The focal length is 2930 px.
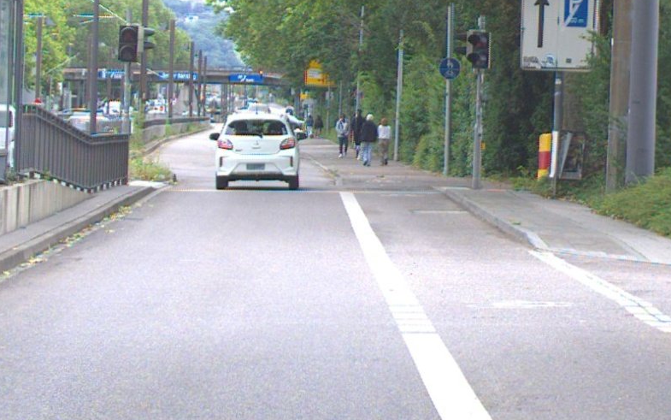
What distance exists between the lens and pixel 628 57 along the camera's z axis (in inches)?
2059

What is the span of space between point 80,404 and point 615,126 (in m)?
39.8

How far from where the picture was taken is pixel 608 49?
173 ft

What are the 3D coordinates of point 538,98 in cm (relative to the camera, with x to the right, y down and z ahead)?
(448, -244, 6471)

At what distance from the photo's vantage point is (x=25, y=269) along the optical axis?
27.8 meters

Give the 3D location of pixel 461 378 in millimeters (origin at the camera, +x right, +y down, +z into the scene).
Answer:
(728, 968, 17003)

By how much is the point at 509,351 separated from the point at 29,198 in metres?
14.4

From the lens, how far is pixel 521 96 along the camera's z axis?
6628 centimetres

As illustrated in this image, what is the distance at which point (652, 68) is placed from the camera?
162 ft

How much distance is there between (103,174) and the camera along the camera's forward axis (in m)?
45.3

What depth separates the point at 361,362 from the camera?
58.8 feet

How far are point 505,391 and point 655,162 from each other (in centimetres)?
3127

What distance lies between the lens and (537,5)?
206 ft

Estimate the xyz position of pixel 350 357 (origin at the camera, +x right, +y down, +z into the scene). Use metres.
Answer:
(0.09, 0.91, 18.21)

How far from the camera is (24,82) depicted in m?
33.0
